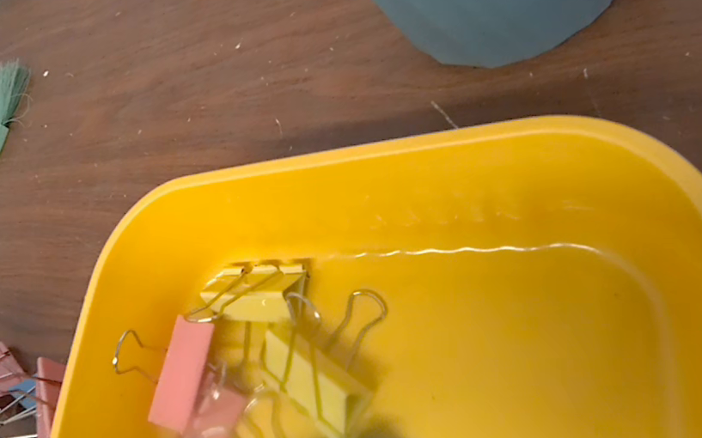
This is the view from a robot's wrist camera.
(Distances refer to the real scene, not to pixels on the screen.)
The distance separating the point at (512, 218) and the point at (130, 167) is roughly 274 mm.
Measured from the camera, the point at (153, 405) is 271 mm away.
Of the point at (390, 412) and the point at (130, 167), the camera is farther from the point at (130, 167).
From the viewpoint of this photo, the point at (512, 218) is 238 mm away.
